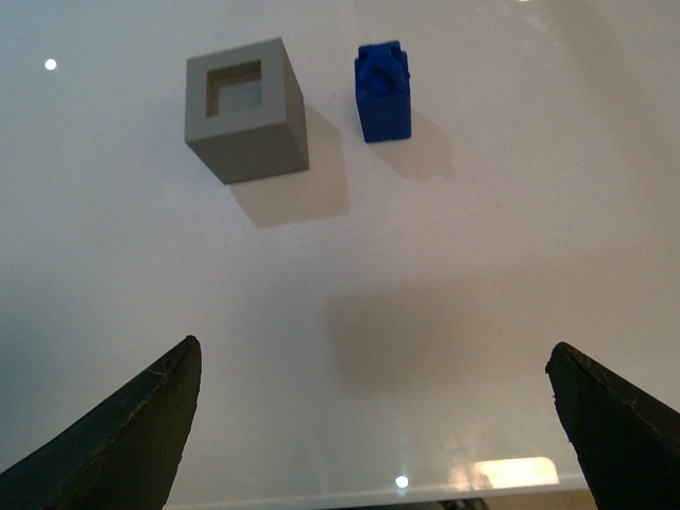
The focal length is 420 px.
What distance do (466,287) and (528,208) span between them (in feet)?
0.291

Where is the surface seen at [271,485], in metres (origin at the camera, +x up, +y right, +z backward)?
(-0.170, -0.052, -0.318)

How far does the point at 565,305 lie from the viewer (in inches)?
12.73

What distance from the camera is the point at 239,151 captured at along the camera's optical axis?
364mm

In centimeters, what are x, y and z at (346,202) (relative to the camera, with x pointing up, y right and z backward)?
(5.3, 0.6, -39.1)

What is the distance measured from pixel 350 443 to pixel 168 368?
265 millimetres

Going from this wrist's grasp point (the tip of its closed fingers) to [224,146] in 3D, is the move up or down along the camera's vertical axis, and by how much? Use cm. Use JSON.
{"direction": "up", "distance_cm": 11.8}

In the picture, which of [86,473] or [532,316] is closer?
[86,473]

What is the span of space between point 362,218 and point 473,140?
127 mm

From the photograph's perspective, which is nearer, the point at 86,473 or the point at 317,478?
the point at 86,473

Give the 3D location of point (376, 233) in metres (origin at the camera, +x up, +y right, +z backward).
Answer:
(0.024, 0.032, -0.373)

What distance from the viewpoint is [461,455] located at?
30.6 cm

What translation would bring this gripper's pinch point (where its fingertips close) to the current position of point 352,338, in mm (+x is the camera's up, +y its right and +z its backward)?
(-40, 2, -241)

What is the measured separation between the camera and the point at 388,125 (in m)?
0.379

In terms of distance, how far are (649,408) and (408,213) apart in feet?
1.010

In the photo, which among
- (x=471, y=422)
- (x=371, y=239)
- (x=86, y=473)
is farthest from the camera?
(x=371, y=239)

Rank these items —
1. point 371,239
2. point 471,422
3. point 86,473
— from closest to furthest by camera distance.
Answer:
point 86,473 < point 471,422 < point 371,239

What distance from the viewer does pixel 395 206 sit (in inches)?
14.98

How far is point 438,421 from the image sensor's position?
0.314m

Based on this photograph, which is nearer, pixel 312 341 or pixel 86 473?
pixel 86 473

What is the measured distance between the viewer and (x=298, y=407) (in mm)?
332

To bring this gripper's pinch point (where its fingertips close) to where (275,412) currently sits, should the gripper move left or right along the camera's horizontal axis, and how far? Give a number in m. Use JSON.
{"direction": "left", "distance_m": 0.059}

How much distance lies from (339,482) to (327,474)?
10 millimetres

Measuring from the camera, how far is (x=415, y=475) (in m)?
0.306

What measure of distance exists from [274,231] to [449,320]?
0.571 feet

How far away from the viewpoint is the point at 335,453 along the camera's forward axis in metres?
0.319

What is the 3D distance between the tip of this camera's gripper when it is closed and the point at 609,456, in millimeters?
51
